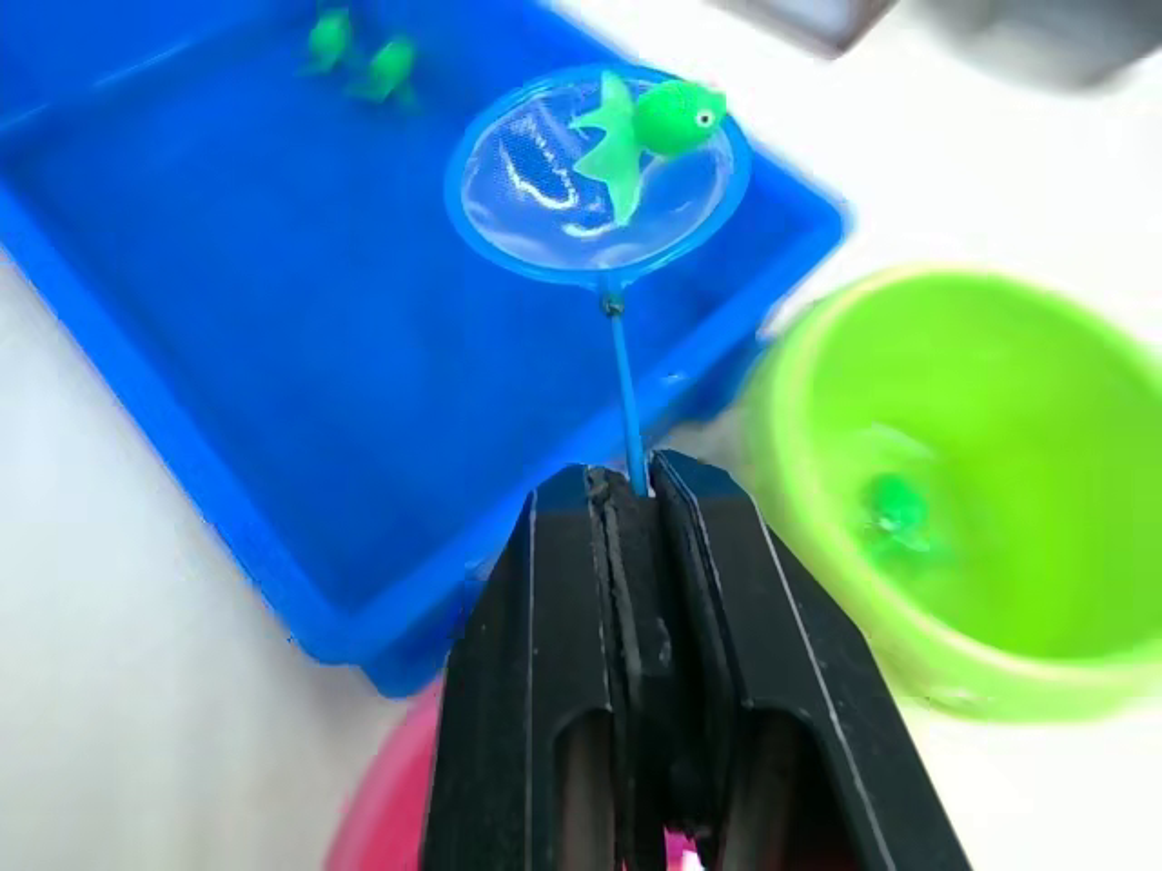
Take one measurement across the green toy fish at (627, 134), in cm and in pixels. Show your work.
True span: about 3.5 cm
Endpoints: (586, 177), (681, 80)
Span in pixels = sqrt((681 - 586)^2 + (177 - 80)^2) = 136 px
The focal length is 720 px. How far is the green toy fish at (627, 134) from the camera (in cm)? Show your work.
Distance from the camera = focal length * true span / span in pixels = 720 * 3.5 / 136 = 18.5 cm
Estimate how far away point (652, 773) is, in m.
0.061
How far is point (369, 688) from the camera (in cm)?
22.1
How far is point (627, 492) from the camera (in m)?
0.082
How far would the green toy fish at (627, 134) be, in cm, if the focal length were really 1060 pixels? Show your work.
Distance from the camera = focal length * true span / span in pixels = 1060 * 3.5 / 136 = 27.3 cm
